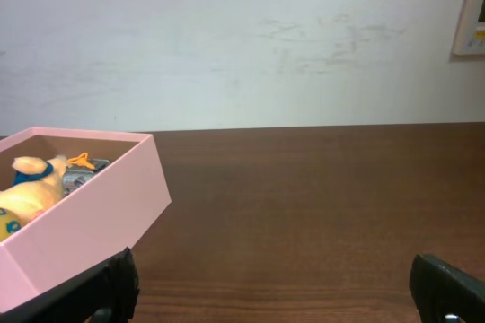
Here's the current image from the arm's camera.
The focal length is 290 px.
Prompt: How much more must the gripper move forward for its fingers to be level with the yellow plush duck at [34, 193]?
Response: 8.3 in

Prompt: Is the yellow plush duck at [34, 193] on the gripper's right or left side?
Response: left

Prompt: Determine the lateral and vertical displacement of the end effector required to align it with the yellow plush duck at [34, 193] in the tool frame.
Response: left by 11.0 in and down by 4.0 in

